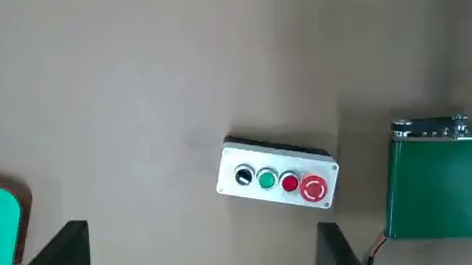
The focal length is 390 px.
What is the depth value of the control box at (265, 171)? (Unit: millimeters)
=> 551 mm
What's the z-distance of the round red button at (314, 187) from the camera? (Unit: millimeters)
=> 540 mm
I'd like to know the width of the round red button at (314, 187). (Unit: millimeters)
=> 38 mm
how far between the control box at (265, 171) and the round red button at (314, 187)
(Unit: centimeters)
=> 7.1 cm
